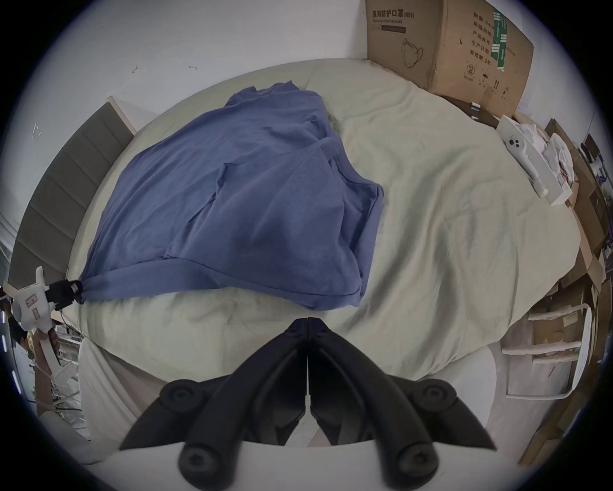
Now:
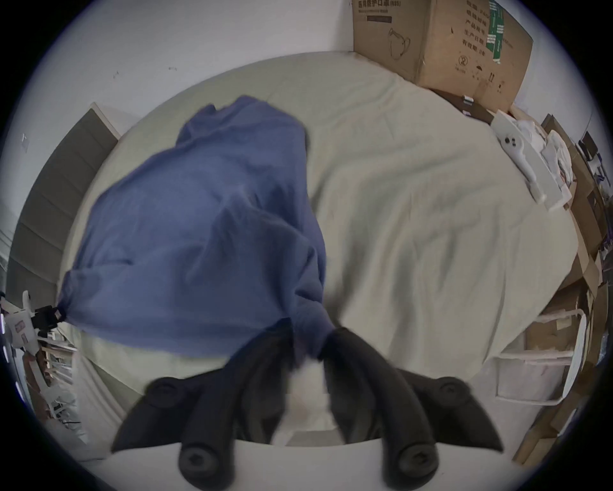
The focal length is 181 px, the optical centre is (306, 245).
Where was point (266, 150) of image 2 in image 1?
[311, 141]
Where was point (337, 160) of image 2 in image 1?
[374, 153]
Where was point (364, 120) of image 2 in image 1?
[391, 121]
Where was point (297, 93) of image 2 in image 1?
[326, 96]
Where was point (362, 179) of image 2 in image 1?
[398, 168]
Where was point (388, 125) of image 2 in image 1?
[410, 126]
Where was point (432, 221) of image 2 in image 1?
[455, 203]
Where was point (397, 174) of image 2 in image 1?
[424, 165]
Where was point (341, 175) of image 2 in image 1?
[380, 164]
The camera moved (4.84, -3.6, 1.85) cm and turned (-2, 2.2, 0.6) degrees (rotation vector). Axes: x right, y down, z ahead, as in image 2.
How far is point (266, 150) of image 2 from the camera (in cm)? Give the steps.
In image 1: (311, 141)
Lens distortion: too large to triangulate
Depth: about 21.2 cm
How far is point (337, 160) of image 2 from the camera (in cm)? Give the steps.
In image 1: (374, 153)
Lens distortion: too large to triangulate
Depth: about 20.1 cm
